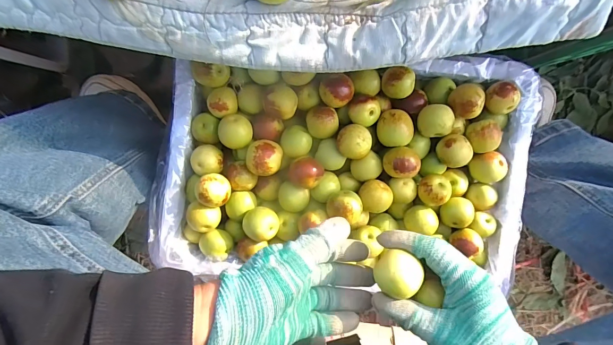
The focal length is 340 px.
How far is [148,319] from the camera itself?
0.185 m

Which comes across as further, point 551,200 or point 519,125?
point 551,200

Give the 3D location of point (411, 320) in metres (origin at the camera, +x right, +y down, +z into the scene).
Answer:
(0.079, 0.111, 0.257)

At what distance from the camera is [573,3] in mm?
255

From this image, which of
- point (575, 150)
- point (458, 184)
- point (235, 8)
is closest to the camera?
point (235, 8)

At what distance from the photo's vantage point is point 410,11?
26.2 centimetres

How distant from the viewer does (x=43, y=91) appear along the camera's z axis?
0.613 metres

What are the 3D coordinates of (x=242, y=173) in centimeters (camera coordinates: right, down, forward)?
(-7.5, 0.2, 40.1)

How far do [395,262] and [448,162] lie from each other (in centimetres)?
18.3

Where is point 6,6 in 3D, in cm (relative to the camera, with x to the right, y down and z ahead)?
(-22.3, -12.4, 25.5)

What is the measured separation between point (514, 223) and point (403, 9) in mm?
290

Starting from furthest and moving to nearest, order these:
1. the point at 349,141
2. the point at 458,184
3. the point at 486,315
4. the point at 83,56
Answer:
the point at 83,56
the point at 458,184
the point at 349,141
the point at 486,315

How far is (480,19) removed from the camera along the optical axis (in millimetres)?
268

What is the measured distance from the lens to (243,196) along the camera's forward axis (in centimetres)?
41.0

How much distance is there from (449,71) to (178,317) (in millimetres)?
374

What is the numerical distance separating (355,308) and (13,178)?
0.971ft

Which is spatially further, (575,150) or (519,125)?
(575,150)

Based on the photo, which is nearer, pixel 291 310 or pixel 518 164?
pixel 291 310

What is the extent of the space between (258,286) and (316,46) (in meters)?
0.196

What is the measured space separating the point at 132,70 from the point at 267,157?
421mm

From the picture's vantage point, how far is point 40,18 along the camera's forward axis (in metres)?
0.263

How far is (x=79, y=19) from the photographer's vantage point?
264mm

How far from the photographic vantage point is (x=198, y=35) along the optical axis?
0.893 feet
